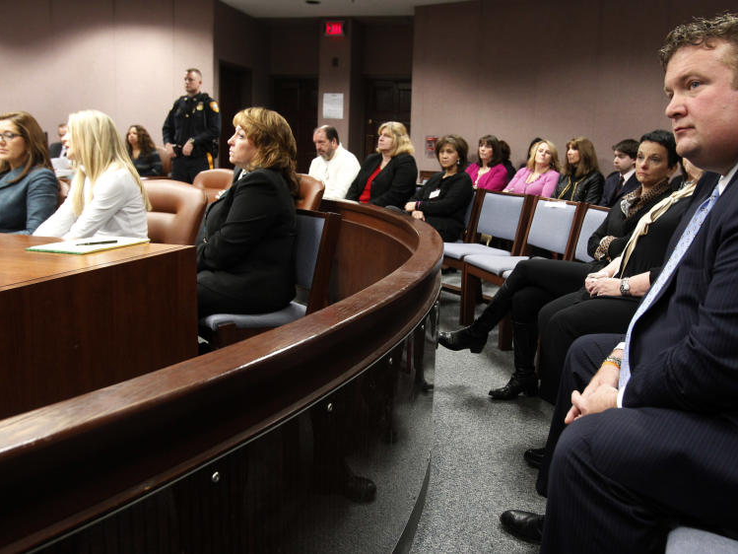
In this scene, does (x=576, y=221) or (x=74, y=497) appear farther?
(x=576, y=221)

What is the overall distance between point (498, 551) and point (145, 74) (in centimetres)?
926

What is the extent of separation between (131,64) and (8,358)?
28.9ft

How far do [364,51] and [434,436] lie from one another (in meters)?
8.91

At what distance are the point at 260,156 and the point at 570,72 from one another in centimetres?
646

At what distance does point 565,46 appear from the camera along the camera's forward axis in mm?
7880

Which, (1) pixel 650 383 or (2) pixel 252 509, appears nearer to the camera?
(2) pixel 252 509

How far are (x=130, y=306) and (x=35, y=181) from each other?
156cm

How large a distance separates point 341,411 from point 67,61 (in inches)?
404

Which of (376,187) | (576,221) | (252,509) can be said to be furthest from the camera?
(376,187)

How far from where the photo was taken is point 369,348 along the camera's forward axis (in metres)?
1.08

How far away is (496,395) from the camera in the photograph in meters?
2.67

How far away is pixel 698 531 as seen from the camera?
3.18 ft

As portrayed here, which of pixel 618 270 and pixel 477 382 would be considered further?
pixel 477 382

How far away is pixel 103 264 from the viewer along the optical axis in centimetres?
191

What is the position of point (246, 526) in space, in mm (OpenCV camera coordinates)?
(-155, 317, 788)

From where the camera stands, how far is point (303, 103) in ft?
35.5

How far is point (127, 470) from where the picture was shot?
1.93 feet

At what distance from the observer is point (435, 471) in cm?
207

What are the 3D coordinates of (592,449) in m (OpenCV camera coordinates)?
(0.40, 0.31, 1.09)

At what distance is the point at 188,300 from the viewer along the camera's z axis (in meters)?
2.28

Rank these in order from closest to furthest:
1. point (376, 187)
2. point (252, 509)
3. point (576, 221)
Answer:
point (252, 509), point (576, 221), point (376, 187)

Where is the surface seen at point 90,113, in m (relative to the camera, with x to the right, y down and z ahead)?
(-1.29, -0.76, 2.91)
